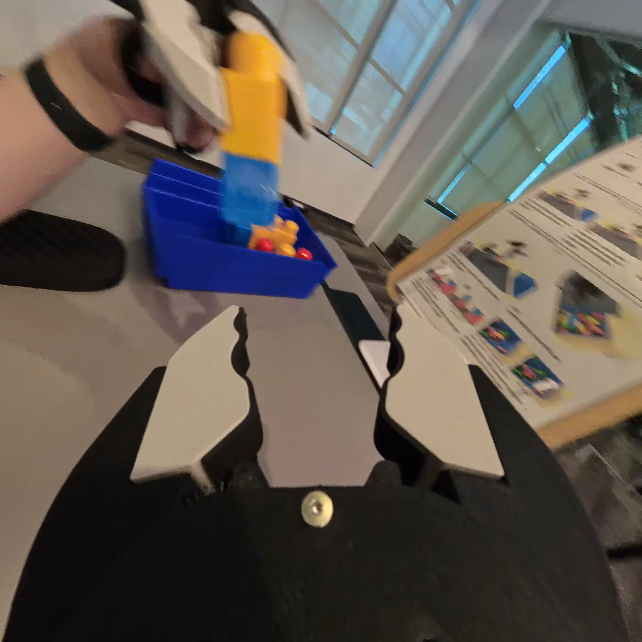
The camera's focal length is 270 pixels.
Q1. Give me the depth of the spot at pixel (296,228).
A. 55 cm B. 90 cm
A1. A

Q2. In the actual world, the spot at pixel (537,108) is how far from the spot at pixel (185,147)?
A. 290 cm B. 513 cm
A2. B

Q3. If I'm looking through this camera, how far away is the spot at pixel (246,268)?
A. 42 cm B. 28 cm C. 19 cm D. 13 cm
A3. A

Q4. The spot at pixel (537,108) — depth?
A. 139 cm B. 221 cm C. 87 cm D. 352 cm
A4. D

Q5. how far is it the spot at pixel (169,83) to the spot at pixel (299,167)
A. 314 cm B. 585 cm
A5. A

